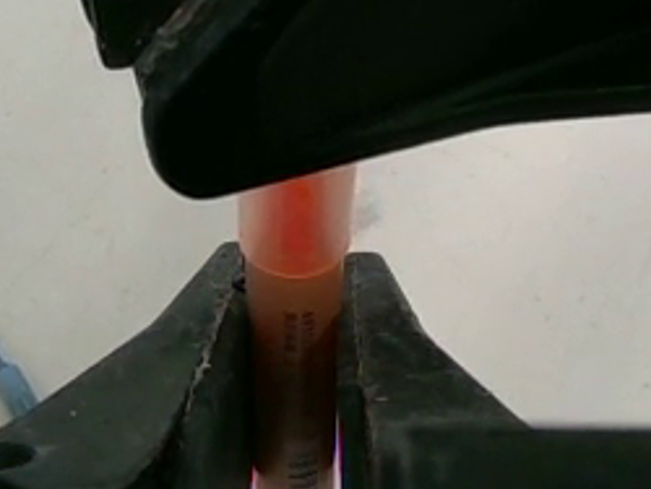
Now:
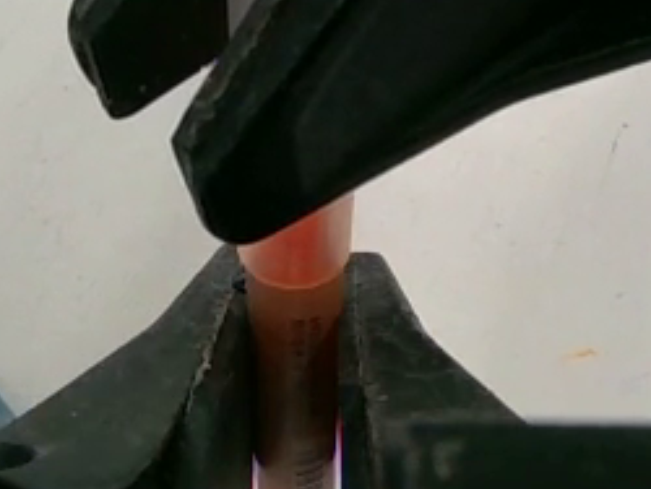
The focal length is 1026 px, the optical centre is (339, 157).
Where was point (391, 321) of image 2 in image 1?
on the gripper
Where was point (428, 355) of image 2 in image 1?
on the gripper
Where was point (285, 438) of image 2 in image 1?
moved
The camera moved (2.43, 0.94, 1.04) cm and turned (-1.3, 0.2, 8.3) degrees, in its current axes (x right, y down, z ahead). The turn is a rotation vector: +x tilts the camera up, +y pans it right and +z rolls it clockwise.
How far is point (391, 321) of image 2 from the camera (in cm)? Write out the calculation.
Same point in image 1: it moves with the camera, so can't triangulate
Estimated depth ≈ 11.3 cm
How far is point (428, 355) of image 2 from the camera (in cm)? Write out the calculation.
Same point in image 1: it moves with the camera, so can't triangulate
Estimated depth ≈ 10.1 cm
